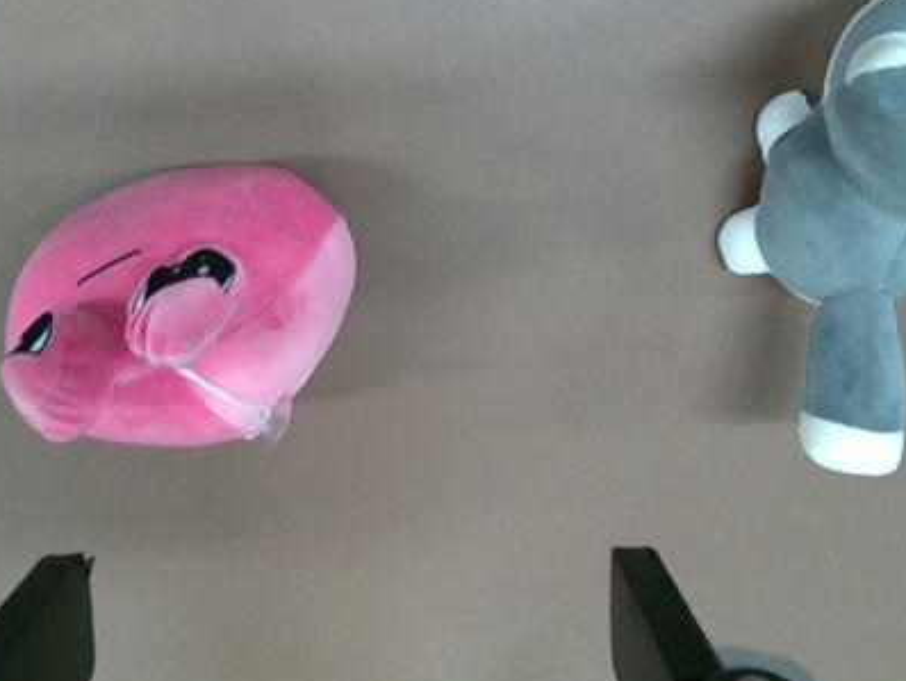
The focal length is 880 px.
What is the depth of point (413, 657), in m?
0.628
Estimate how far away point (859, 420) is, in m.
0.453
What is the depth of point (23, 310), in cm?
41.3
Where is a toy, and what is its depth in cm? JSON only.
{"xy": [174, 315], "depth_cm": 35.5}
